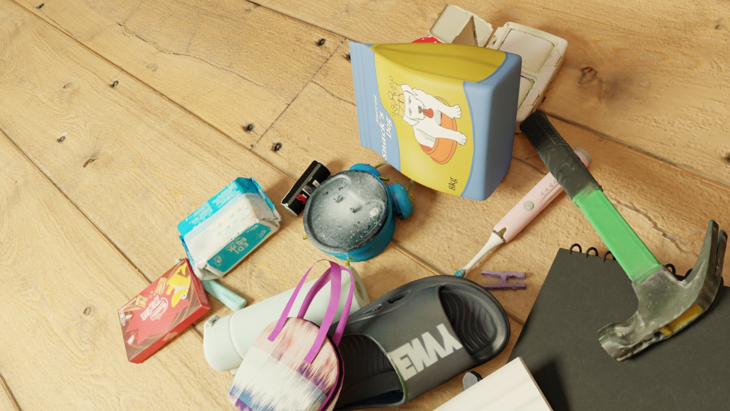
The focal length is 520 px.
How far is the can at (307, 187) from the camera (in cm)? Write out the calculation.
Edge pixels: (323, 164), (288, 211)
Physical size ≈ 8.3 cm
Apparent size = sqrt((323 - 288)^2 + (211 - 164)^2) = 59 px
Depth = focal length * physical size / apparent size = 520 * 8.3 / 59 = 73.2 cm
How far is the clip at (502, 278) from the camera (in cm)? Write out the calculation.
Edge pixels: (481, 274), (526, 274)
Physical size ≈ 5.1 cm
Apparent size = 526 - 481 = 45 px
Depth = focal length * physical size / apparent size = 520 * 5.1 / 45 = 58.9 cm
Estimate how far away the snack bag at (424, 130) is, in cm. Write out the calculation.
Edge pixels: (356, 111), (517, 111)
Physical size ≈ 19.6 cm
Apparent size = 517 - 356 = 161 px
Depth = focal length * physical size / apparent size = 520 * 19.6 / 161 = 63.3 cm
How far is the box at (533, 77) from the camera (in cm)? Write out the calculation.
Edge pixels: (438, 16), (547, 89)
Physical size ≈ 17.1 cm
Apparent size = sqrt((547 - 438)^2 + (89 - 16)^2) = 131 px
Depth = focal length * physical size / apparent size = 520 * 17.1 / 131 = 67.9 cm
